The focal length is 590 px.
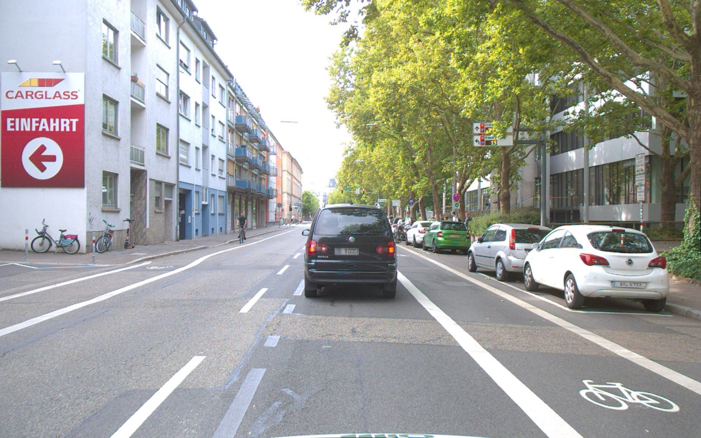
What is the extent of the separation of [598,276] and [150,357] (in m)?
7.30

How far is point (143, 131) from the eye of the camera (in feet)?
93.6

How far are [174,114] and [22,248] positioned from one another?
1354 cm

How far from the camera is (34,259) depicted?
19571 millimetres

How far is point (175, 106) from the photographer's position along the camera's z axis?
110 ft

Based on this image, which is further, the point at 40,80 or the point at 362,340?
the point at 40,80

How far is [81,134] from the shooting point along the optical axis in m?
21.6

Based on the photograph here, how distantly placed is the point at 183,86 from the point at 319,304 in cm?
2815

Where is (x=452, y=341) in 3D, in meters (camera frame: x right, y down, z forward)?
(1.20, 1.49, 7.34)

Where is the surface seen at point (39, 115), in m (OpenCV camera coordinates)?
(-11.58, -3.48, 21.59)

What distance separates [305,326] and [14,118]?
18438 millimetres

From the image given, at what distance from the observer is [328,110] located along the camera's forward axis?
179 feet

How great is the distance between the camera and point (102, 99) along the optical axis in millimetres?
22943

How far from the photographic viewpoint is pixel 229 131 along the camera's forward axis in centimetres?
5165

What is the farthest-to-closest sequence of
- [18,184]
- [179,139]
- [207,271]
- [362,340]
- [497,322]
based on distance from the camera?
[179,139] > [18,184] > [207,271] > [497,322] > [362,340]

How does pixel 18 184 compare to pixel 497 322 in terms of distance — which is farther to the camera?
pixel 18 184

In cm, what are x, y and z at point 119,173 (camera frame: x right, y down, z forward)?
(-997, -167, 2487)

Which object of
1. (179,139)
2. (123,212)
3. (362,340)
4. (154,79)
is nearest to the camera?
(362,340)

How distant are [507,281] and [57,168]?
54.1 feet

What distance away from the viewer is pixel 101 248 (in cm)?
2280

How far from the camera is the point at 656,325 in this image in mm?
9133

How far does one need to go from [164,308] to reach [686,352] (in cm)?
762

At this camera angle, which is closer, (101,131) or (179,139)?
(101,131)
